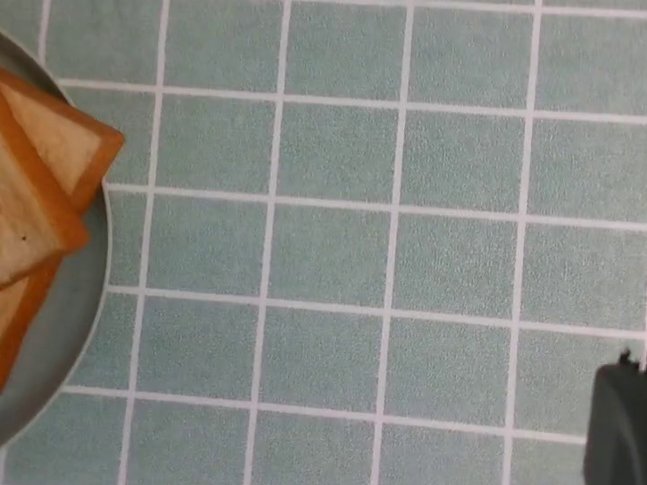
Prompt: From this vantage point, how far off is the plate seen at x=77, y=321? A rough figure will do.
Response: 310 mm

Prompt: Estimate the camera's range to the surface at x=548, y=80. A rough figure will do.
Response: 305 mm

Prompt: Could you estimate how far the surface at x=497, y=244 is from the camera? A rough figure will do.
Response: 305 mm

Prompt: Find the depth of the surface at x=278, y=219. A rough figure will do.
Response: 312 mm

